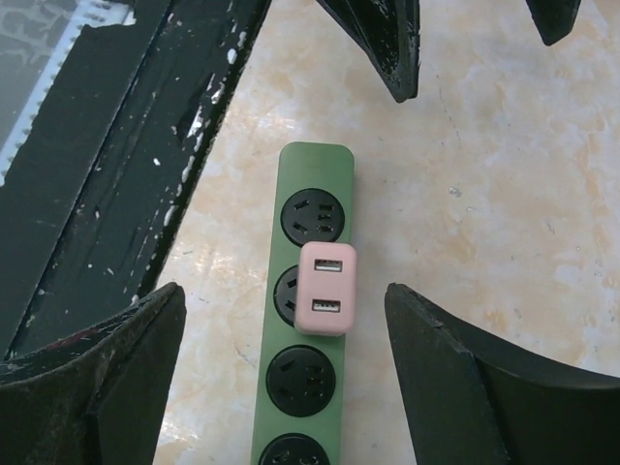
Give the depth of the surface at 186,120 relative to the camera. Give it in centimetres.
Approximately 28.9 cm.
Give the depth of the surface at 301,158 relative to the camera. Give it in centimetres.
Approximately 25.2 cm.
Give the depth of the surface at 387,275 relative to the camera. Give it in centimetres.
Approximately 26.5 cm.
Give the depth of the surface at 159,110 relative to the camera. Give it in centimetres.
Approximately 29.0 cm.
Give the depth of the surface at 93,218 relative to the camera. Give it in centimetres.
Approximately 27.0 cm.
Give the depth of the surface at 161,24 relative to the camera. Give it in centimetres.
Approximately 30.4 cm.
